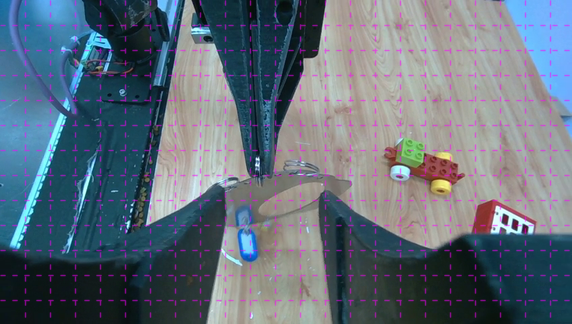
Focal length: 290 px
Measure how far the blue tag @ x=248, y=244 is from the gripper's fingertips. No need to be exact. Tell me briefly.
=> Distance from the fingertips to the blue tag @ x=248, y=244: 22 cm.
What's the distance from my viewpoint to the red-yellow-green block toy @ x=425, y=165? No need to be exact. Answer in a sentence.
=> The distance from the camera to the red-yellow-green block toy @ x=425, y=165 is 42 cm.
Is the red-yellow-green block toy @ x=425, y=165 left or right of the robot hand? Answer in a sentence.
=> With the gripper as reference, the red-yellow-green block toy @ x=425, y=165 sits to the right.
